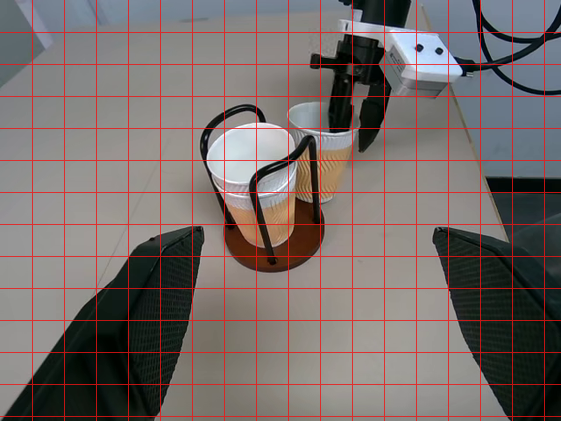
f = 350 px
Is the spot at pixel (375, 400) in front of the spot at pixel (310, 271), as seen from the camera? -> Yes.
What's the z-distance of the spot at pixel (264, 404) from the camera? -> Approximately 25.7cm.
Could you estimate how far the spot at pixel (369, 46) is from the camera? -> Approximately 28.1cm.
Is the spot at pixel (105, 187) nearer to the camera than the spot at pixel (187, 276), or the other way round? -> The spot at pixel (187, 276).
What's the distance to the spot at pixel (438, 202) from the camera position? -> Approximately 35.5cm.
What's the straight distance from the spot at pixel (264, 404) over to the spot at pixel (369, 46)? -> Approximately 29.4cm.
